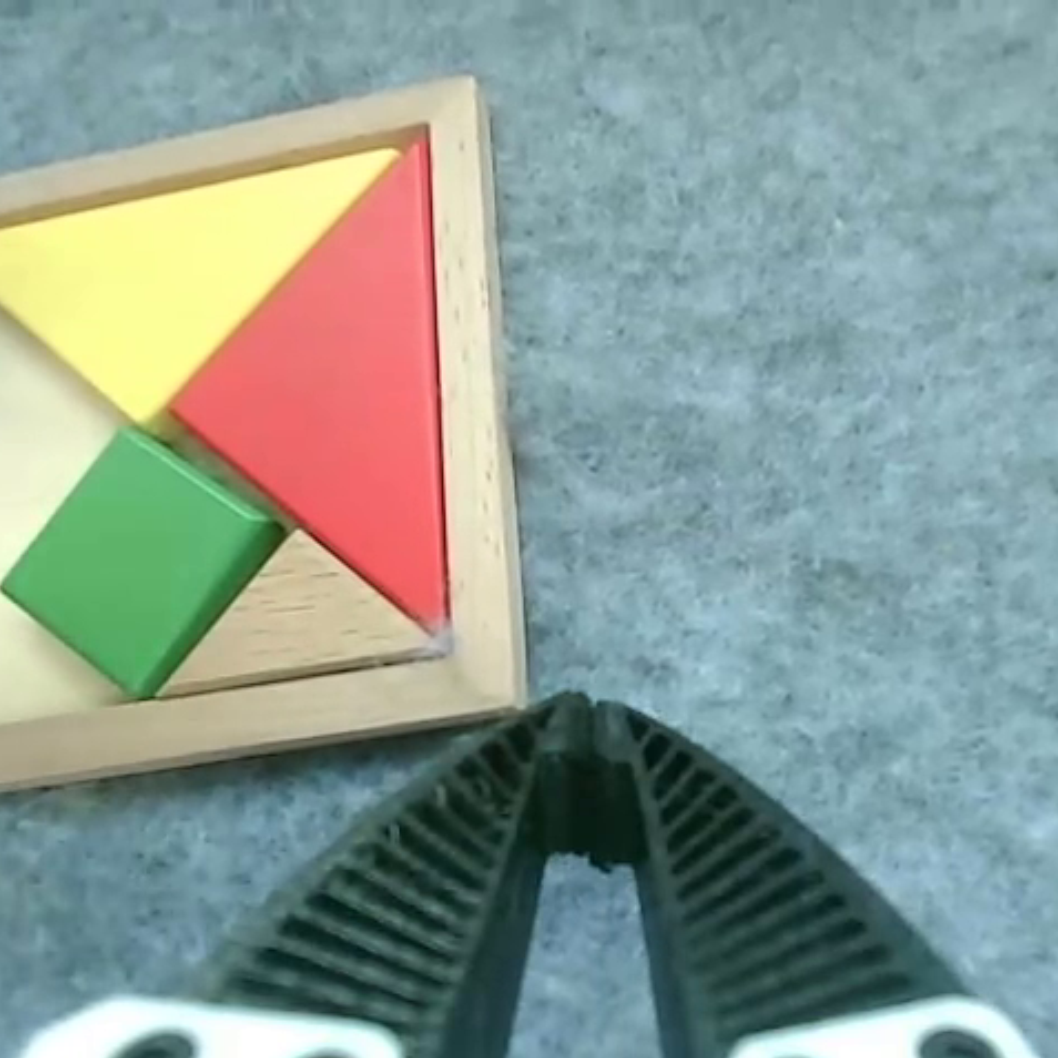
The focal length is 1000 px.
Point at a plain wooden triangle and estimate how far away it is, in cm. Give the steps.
Position in the image: (309, 619)
Opposite edges: (280, 549), (299, 674)
Size in the image = √((299 − 280)² + (674 − 549)²) = 126 px
True size ≈ 2.0 cm
Distance from the camera = focal length × true size ÷ size in the image = 1000 × 2.0 ÷ 126 = 15.9 cm
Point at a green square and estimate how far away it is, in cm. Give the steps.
Position in the image: (147, 553)
Opposite edges: (73, 646), (208, 476)
Size in the image = √((208 − 73)² + (646 − 476)²) = 217 px
True size ≈ 3.4 cm
Distance from the camera = focal length × true size ÷ size in the image = 1000 × 3.4 ÷ 217 = 15.7 cm
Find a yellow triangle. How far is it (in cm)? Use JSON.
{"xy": [136, 287], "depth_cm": 17.8}
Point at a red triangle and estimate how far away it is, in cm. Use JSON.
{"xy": [318, 398], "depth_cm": 16.5}
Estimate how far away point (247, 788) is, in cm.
15.5
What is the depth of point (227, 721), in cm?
15.2
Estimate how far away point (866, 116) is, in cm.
17.3
